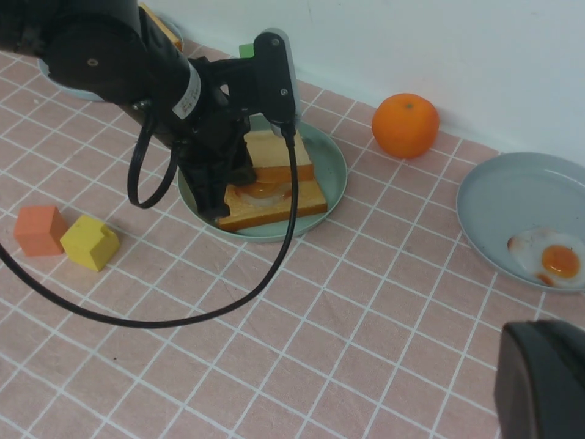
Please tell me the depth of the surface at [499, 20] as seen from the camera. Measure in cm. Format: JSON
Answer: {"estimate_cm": 57.1}
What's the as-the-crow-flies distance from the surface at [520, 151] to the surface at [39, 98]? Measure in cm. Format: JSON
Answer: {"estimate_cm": 61.6}
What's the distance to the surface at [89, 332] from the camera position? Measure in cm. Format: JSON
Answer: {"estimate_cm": 52.2}
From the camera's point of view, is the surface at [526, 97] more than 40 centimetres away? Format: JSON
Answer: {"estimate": true}
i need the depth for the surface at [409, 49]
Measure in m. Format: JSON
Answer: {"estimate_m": 0.653}
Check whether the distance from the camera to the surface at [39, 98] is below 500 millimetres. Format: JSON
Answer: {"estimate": false}
